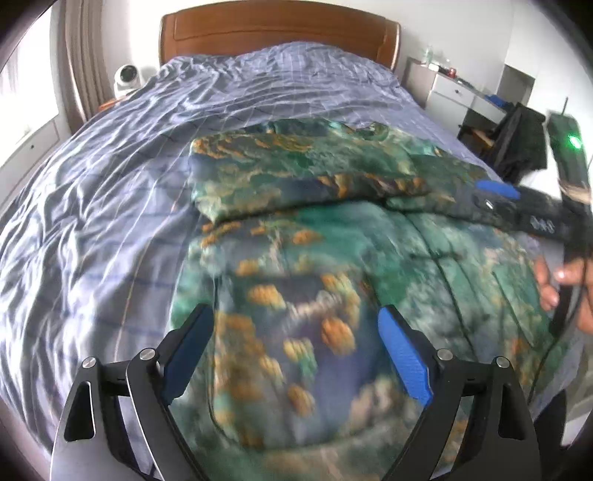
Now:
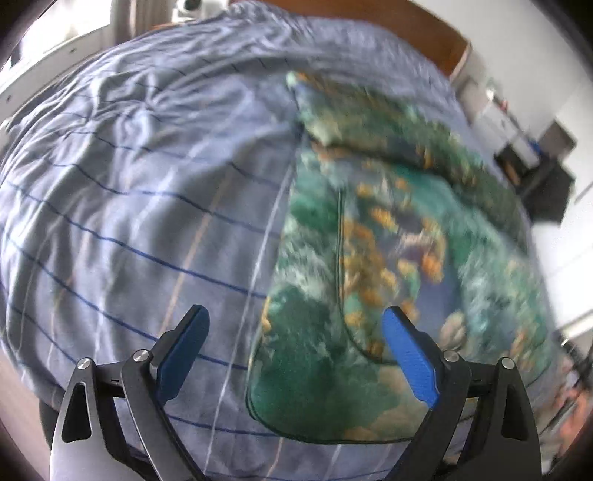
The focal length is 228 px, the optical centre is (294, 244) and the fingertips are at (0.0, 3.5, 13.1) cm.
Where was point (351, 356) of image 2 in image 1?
[225, 448]
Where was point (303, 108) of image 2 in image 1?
[192, 188]
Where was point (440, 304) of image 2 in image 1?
[351, 376]
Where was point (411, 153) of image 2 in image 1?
[315, 191]
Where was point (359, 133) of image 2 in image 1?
[245, 196]
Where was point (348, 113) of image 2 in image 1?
[235, 176]
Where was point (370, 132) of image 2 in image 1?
[259, 188]
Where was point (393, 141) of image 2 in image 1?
[292, 185]
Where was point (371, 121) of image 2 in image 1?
[265, 171]
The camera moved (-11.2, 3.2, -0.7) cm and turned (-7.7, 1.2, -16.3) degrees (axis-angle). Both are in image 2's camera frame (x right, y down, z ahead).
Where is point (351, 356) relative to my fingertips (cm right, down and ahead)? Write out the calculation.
Match in image 1: (225, 448)
Lens distortion: too large to triangulate
Depth by eye ≈ 11.8 cm
Right of the camera ≈ 3.3 cm
Down from the camera ≈ 6.5 cm
From the fingertips = (right, down, depth) − fingertips = (3.3, 6.5, 11.8) − (0.0, 3.5, 13.1) = (3.3, 3.0, -1.3) cm
Would closing now pinch that exact spot? no
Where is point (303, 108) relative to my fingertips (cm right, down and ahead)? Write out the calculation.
Match in image 1: (192, 188)
Lens distortion: too large to triangulate
Depth by eye ≈ 24.5 cm
Right of the camera ≈ 1.1 cm
Down from the camera ≈ -16.7 cm
From the fingertips = (right, down, depth) − fingertips = (1.1, -16.7, 24.5) − (0.0, 3.5, 13.1) = (1.1, -20.2, 11.4) cm
Would closing now pinch that exact spot? no
